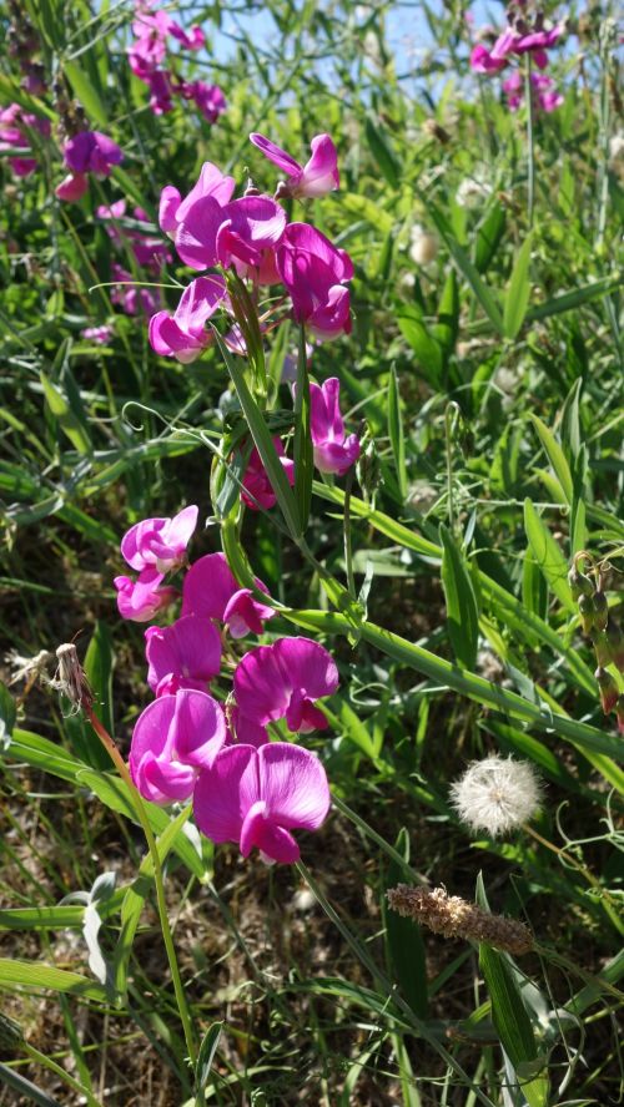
Report the depth value at the flower cluster seen at column 200, row 723.
Answer: 46.6 cm
Report the depth value at the green leaf seen at column 262, row 443.
Answer: 46.7 cm
Report the depth value at the dandelion stem seen at column 157, row 878.
Answer: 49.7 cm
Report the depth value at the magenta flower seen at column 262, row 798.
Answer: 45.5 cm
Report the depth value at the dried seed head seen at column 459, row 918.
Answer: 44.8 cm
